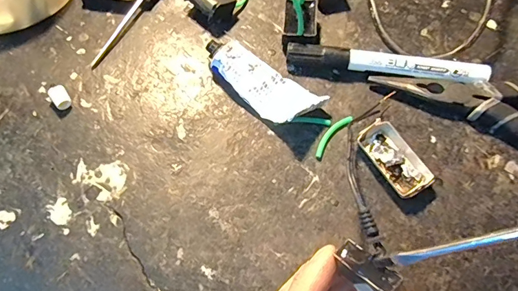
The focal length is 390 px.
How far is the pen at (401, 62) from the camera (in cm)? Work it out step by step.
Edges: (285, 56), (492, 73)
Real span across the view ≈ 15.1 cm
Span in pixels = √((492 - 285)² + (73 - 56)²) = 208 px
Depth = focal length · real span / span in pixels = 390 · 15.1 / 208 = 28.3 cm
